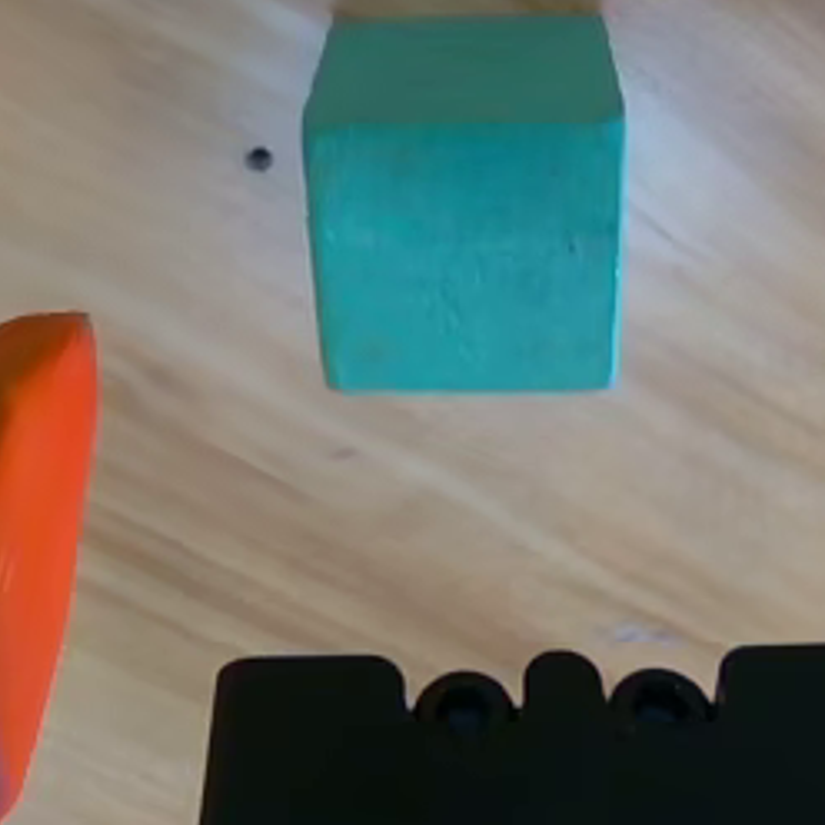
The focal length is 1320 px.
will need to grip the green cube, how wide is it
3.9 centimetres
Looking at this picture, how long is the green cube?
5.5 centimetres
Let me know the depth of the green cube.
16.4 centimetres
